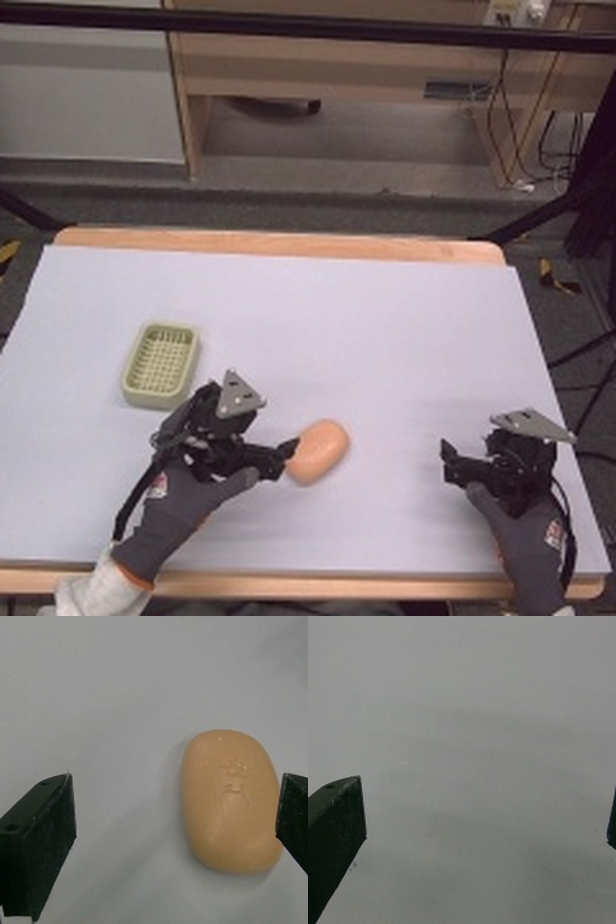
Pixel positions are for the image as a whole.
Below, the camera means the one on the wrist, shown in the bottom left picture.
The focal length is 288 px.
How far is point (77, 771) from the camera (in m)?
0.189
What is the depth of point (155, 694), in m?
0.229
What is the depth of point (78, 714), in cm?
21.6
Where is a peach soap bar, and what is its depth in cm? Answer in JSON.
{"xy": [228, 799], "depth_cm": 15.4}
